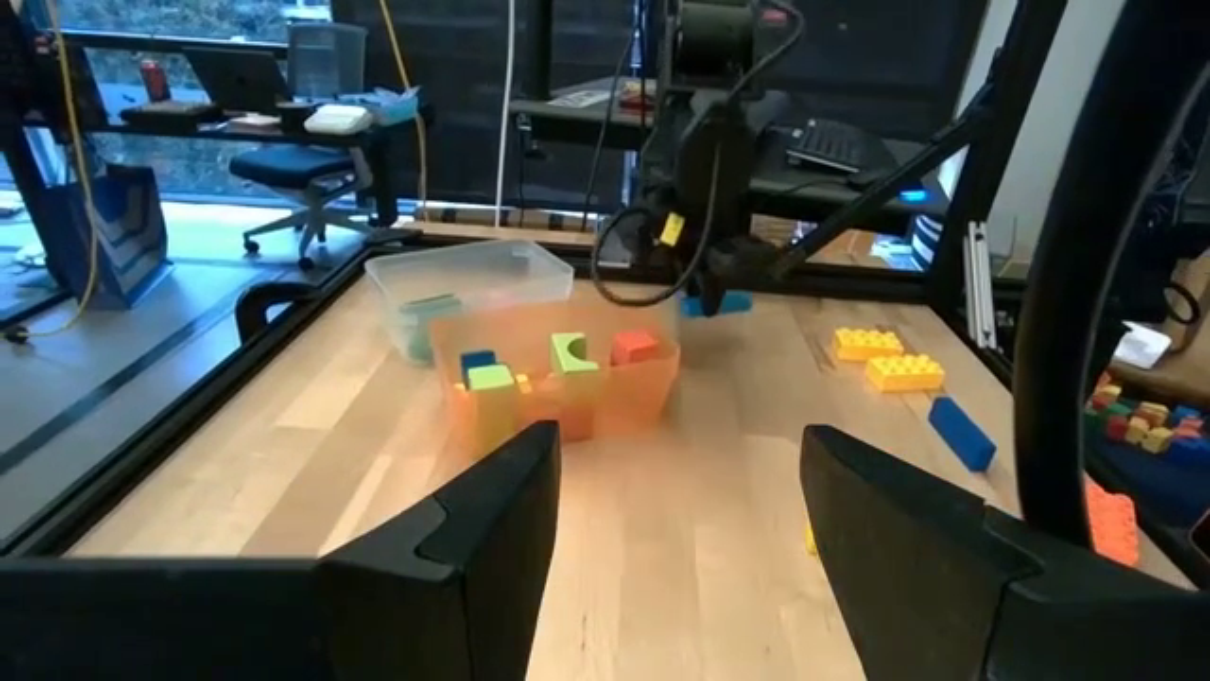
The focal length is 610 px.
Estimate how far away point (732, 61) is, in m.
0.50
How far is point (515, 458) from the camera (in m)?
0.09
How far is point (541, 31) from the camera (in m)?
1.11
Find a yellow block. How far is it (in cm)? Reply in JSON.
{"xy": [900, 375], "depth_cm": 58.2}
